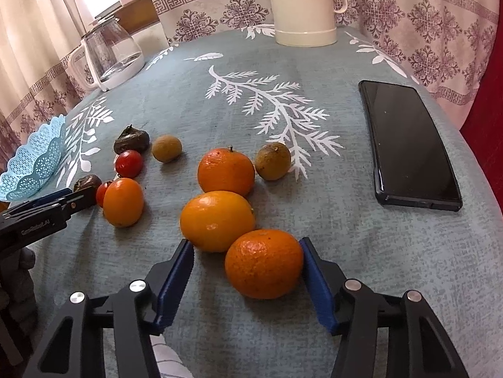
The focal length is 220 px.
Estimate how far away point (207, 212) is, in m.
0.119
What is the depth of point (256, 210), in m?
0.149
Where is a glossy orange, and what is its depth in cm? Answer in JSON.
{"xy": [224, 168], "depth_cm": 14.0}
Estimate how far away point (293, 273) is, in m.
0.094
